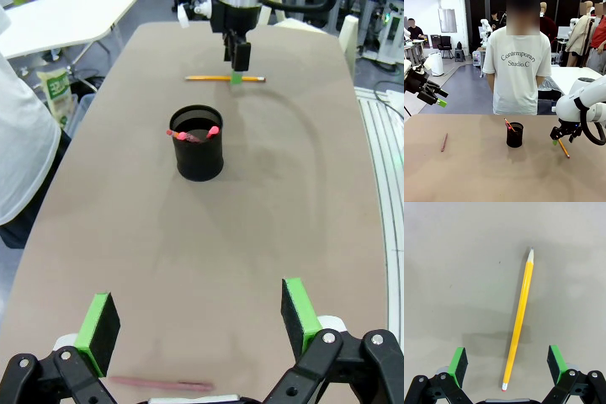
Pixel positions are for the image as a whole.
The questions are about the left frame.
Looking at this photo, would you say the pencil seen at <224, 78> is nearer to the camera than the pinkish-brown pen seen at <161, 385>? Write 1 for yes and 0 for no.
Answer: 0
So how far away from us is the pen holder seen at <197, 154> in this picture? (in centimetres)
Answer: 45.7 cm
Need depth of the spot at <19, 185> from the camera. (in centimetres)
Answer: 63.0 cm
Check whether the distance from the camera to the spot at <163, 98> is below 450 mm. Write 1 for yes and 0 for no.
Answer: 0
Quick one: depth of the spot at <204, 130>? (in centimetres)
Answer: 50.0 cm
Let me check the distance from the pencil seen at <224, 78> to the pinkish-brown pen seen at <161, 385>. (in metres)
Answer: 0.614 m
